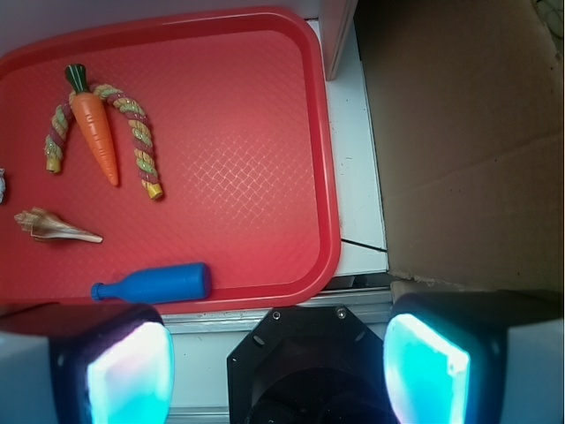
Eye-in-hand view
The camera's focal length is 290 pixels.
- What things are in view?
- A red tray, a carrot, a twisted multicoloured rope-like piece, a shell, a blue bottle and some brown cardboard are in view, along with parts of the gripper.
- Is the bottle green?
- No, the bottle is blue.
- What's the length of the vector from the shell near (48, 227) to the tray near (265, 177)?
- ~8.6 inches
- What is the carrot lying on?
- The carrot lies on the twisted multicoloured piece, in the tray.
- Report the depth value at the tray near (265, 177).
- ~11.4 inches
